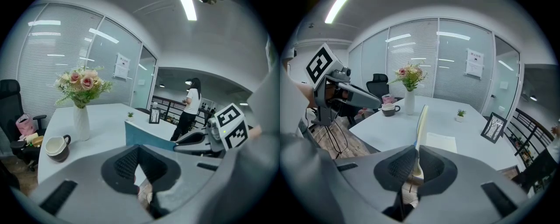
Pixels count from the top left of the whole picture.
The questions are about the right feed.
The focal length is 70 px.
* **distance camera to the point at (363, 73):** 1.44 m
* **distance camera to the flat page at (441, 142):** 0.27 m
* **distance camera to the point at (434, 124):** 0.40 m
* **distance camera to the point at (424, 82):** 1.17 m
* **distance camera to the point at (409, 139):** 0.28 m
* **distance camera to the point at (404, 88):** 1.34 m
